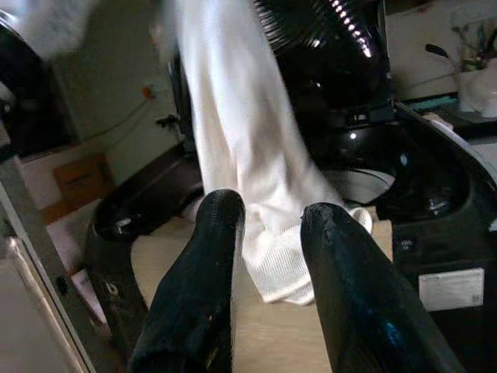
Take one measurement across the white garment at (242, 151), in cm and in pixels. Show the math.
Real size ≈ 12.9 cm
Edges: (202, 173), (296, 122)
Size in pixels = √((296 - 202)² + (173 - 122)²) = 107 px
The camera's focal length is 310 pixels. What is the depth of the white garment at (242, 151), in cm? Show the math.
Distance from the camera = focal length · real size / size in pixels = 310 · 12.9 / 107 = 37.4 cm
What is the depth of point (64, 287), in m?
0.529
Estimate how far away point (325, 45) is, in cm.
64.1
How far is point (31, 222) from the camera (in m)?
0.519
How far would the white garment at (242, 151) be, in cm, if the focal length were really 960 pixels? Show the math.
Distance from the camera = focal length · real size / size in pixels = 960 · 12.9 / 107 = 115.7 cm
